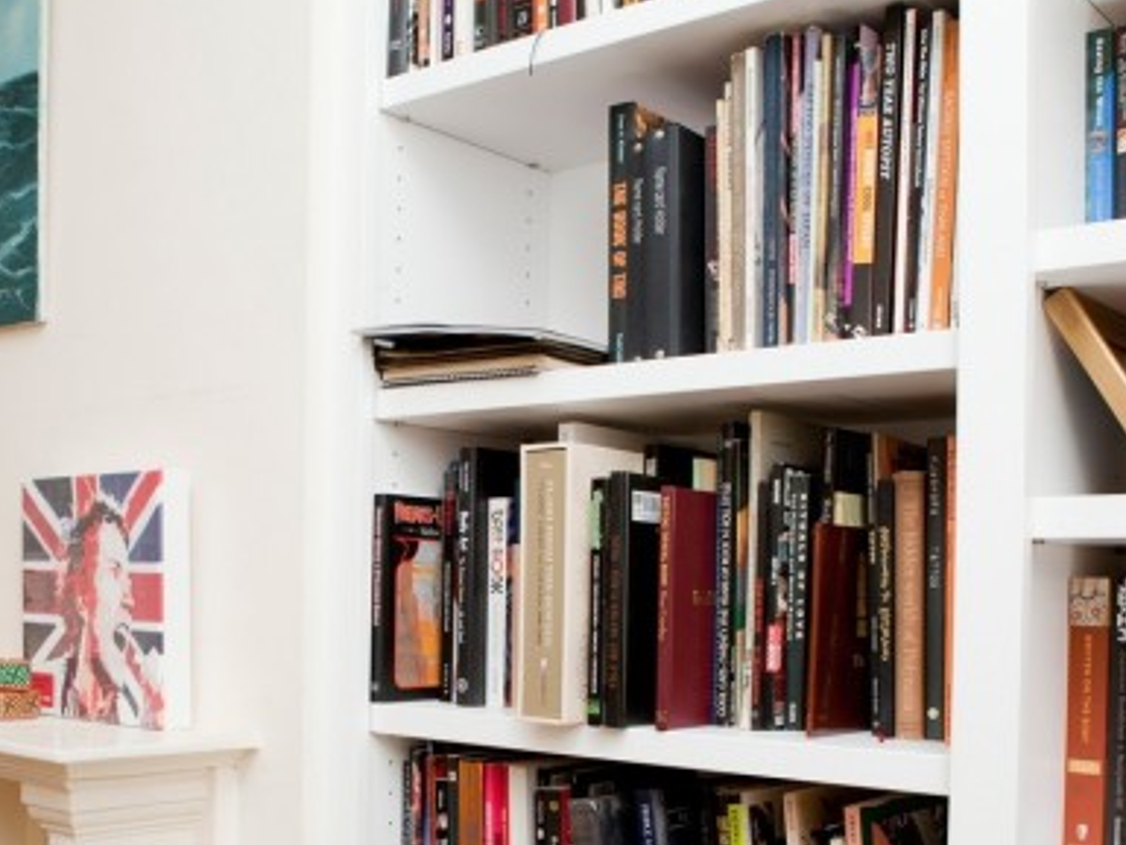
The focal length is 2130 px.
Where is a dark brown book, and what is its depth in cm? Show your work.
Location: (685, 606)
Endpoints: (679, 726), (688, 489)
Size in the image = sqrt((688 - 679)^2 + (726 - 489)^2) = 237 px
True size: about 20.3 cm
Depth = focal length * true size / size in the image = 2130 * 20.3 / 237 = 182.4 cm
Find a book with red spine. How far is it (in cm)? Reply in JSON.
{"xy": [1086, 723], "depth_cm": 167.7}
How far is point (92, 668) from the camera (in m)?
2.24
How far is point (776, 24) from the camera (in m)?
1.78
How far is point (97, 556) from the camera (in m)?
2.24
